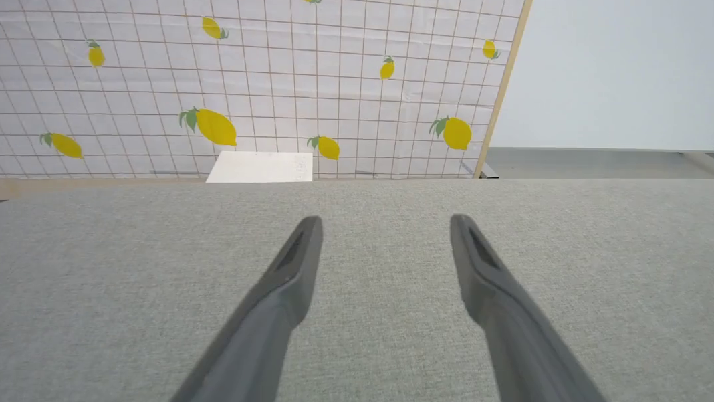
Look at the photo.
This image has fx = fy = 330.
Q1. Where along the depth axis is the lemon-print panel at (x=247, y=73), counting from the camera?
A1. The depth is 713 mm.

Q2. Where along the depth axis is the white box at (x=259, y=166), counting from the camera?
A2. The depth is 773 mm.

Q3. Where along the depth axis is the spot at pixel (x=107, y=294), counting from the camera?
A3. The depth is 207 mm.

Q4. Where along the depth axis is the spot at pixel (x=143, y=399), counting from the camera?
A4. The depth is 157 mm.

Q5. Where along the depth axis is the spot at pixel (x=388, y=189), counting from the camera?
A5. The depth is 329 mm.

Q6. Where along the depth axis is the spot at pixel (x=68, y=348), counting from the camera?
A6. The depth is 177 mm.

